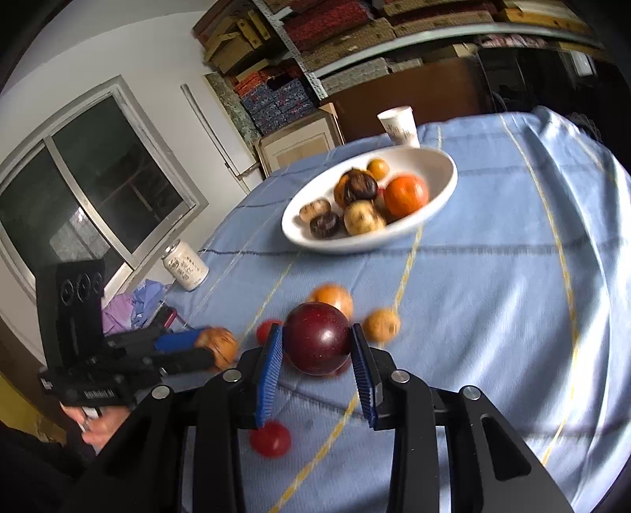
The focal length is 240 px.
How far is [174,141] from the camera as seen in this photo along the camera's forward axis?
1.162 metres

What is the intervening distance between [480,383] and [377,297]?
122mm

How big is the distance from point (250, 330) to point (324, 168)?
0.451m

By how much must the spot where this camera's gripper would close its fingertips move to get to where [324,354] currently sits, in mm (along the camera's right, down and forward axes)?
(2, 4, -17)

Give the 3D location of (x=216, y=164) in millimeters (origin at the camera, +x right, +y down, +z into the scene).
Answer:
(-668, -690, 1403)

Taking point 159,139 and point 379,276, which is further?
point 159,139

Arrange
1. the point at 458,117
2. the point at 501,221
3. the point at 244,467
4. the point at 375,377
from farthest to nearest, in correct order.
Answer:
the point at 458,117
the point at 501,221
the point at 244,467
the point at 375,377

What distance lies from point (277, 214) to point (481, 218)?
37.2cm

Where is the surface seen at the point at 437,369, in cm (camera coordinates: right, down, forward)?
(8.4, 7.0, 14.5)

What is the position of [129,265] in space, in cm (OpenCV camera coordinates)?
(-106.6, -2.0, 107.5)

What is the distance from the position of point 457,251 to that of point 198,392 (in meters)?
0.230

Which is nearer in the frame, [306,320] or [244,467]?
[306,320]

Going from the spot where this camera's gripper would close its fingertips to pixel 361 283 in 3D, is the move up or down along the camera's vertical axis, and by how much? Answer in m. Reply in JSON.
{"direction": "up", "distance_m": 0.022}

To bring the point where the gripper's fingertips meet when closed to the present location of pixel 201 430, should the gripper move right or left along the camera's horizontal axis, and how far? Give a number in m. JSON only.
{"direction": "left", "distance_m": 0.033}

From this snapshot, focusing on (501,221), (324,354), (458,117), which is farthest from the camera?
(458,117)

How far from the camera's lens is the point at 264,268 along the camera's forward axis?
0.354 m

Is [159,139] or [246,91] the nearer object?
[159,139]

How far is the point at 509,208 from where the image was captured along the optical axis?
0.202 meters

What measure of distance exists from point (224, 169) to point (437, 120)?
1333 mm

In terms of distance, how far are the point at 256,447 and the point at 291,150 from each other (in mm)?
1563

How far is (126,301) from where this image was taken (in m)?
0.753

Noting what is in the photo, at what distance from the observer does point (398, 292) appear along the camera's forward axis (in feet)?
0.688

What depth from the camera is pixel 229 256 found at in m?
0.456

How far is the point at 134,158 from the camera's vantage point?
3.464ft

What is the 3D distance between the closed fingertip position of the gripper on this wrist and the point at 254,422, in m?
0.069

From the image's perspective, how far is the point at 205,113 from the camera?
1.248 m

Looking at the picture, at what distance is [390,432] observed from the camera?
0.129 m
